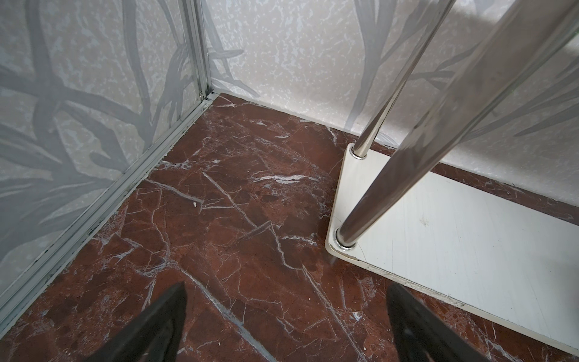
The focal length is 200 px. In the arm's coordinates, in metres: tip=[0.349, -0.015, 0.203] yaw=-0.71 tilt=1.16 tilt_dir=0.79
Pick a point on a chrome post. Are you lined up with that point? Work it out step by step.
Chrome post: pixel (519, 26)
Going straight down, the gripper lands at: (258, 336)
Offset right in the image ≈ 0.083 m
Offset up in the image ≈ 0.078 m
Image right, in the arm's axes = (cos(yaw), sin(yaw)) = (cos(-0.71), sin(-0.71)) = (0.758, -0.652)
Image up, in the arm's axes = (-sin(yaw), cos(yaw)) = (0.652, 0.758)
Move = offset right * image right + offset up * image up = 0.083 * (0.758, -0.652) + 0.078 * (0.652, 0.758) = (0.114, 0.005) m
Goal = tip + move = (0.349, -0.015) + (0.114, 0.005) = (0.463, -0.010) m
Length of the move = sqrt(0.114^2 + 0.005^2) = 0.114 m
Lined up (within 0.02 m)? 0.114 >= 0.02, so no
